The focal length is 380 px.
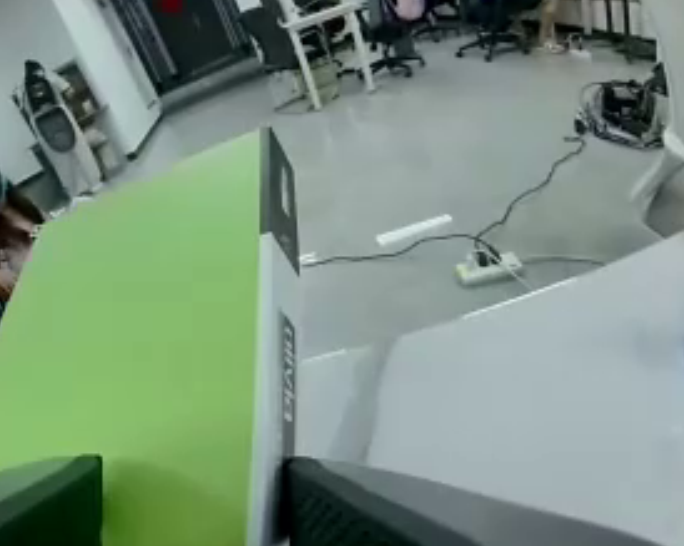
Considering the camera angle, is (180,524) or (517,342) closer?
(180,524)

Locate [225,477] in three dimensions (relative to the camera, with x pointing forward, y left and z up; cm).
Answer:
(8.6, 2.6, -5.2)

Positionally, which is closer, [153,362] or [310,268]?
[153,362]

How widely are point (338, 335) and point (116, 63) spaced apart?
4725 millimetres

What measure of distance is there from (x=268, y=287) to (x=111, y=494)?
0.249 feet

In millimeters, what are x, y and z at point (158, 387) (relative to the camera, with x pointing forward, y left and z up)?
(96, 50, -34)

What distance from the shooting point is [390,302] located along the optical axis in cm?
124.9

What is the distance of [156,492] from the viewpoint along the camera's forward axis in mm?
84

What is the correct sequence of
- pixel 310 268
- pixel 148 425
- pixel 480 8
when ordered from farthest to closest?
pixel 480 8, pixel 310 268, pixel 148 425

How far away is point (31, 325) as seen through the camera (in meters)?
0.10

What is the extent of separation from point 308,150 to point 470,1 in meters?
2.20

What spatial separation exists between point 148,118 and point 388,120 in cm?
361.5

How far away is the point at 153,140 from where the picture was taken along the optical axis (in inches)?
155.23

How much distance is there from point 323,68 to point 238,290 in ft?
12.69

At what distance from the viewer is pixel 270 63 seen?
10.037 ft

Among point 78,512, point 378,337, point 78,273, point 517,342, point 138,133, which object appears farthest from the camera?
point 138,133

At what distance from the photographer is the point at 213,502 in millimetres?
83

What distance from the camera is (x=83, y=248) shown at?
11.8 cm

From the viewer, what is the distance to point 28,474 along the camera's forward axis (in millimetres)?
57

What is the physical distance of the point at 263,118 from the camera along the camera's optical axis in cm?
335.2

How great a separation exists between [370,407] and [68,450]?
439 mm

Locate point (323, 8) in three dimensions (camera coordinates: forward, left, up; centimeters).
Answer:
(280.8, 1.1, 214.7)

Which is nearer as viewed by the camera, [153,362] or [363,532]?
[363,532]
